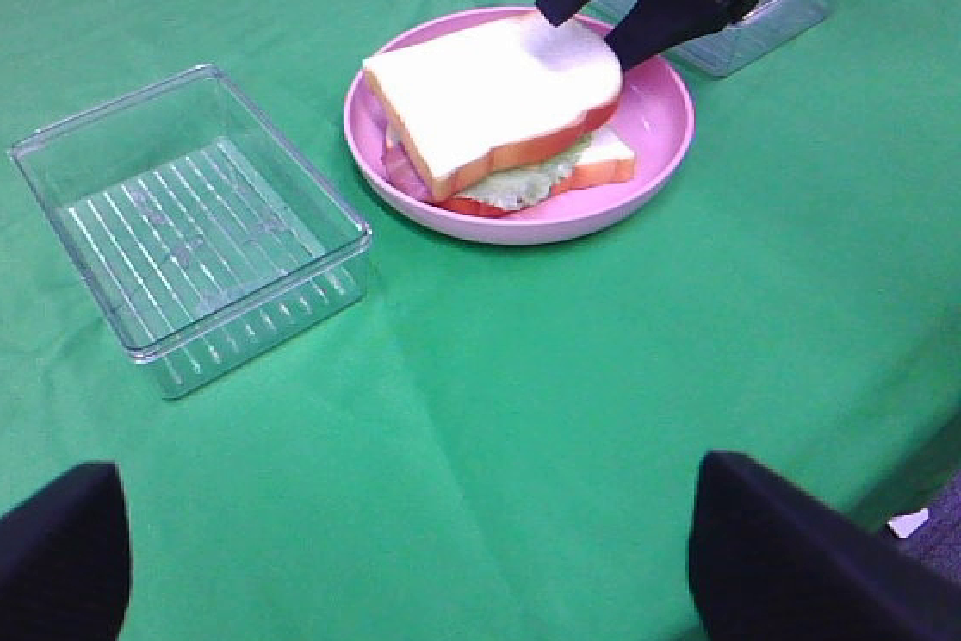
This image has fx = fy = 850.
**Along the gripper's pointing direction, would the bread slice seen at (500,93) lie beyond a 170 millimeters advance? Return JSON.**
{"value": true}

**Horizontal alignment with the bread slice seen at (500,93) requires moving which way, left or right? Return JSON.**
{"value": "right"}

